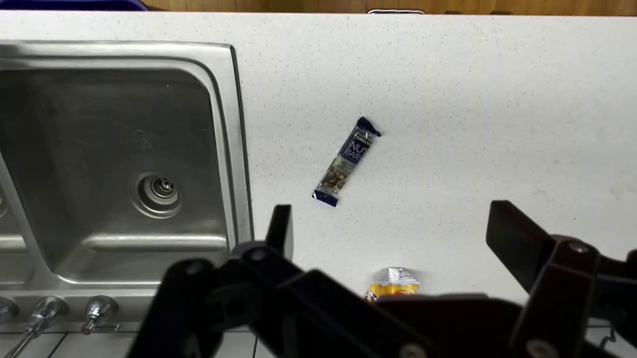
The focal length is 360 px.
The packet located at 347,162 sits 23.8 in from the camera.
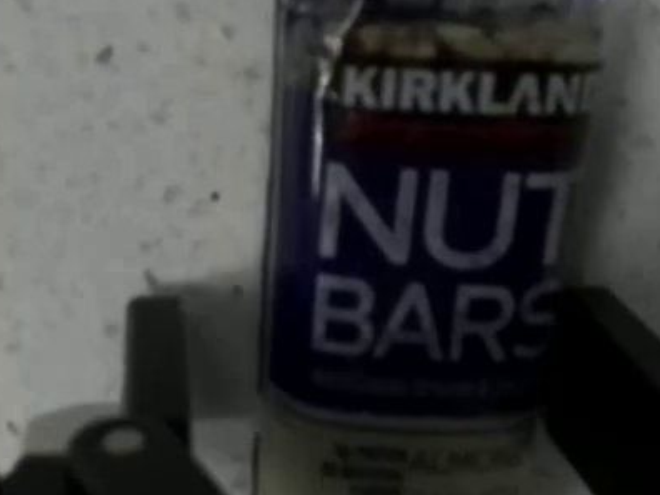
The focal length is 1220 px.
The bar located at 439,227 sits 5.7 in from the camera.
